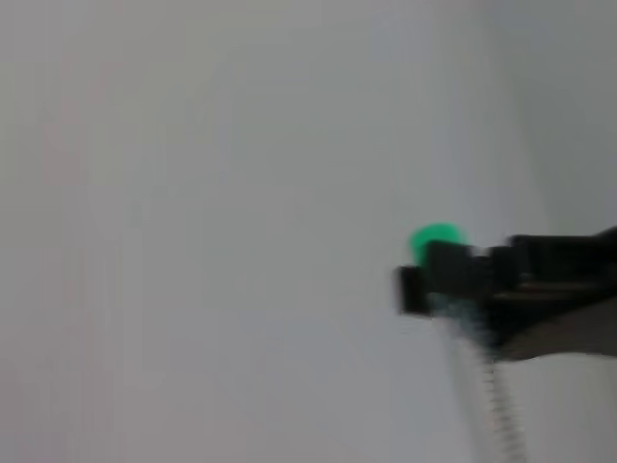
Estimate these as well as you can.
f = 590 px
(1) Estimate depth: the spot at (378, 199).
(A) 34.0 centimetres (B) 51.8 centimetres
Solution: (B)
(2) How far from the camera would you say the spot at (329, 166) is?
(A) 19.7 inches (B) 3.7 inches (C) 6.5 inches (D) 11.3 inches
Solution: (A)
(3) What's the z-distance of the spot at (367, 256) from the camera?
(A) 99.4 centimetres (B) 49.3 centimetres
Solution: (B)
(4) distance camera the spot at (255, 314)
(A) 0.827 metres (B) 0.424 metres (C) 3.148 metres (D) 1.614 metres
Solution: (B)
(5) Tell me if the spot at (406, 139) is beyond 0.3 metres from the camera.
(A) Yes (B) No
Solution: (A)
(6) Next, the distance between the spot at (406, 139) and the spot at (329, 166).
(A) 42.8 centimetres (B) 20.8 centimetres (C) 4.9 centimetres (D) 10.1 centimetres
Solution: (D)
